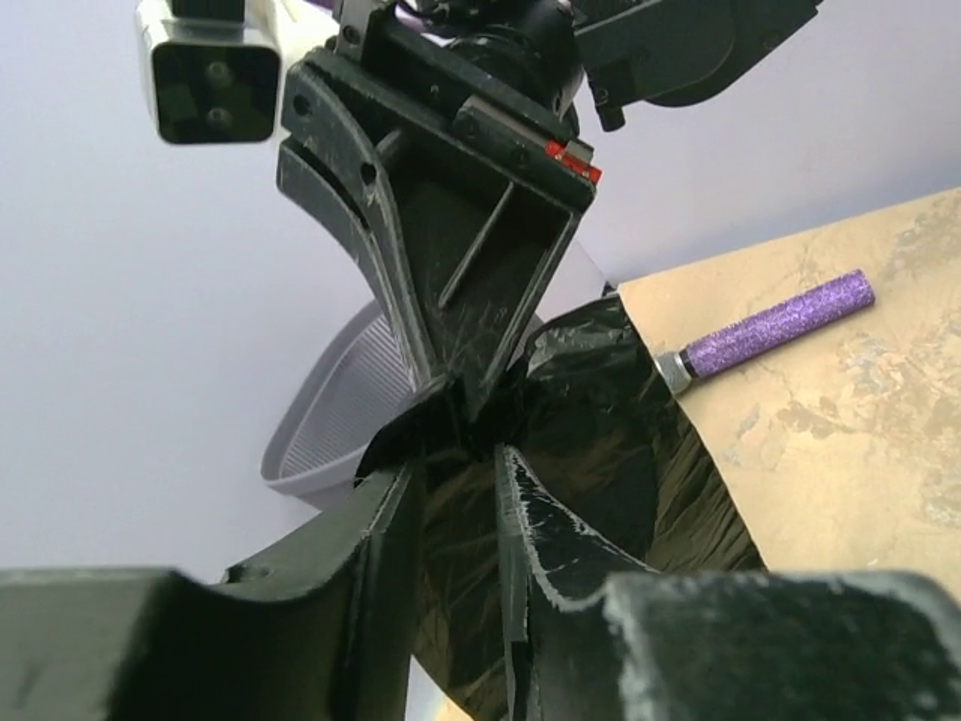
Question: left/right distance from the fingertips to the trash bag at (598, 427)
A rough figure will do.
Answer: The TCP must translate sideways to align with the trash bag, by 40 mm to the right.

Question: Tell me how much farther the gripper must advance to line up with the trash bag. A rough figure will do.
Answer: To be level with the trash bag, the gripper must still advance 19 mm.

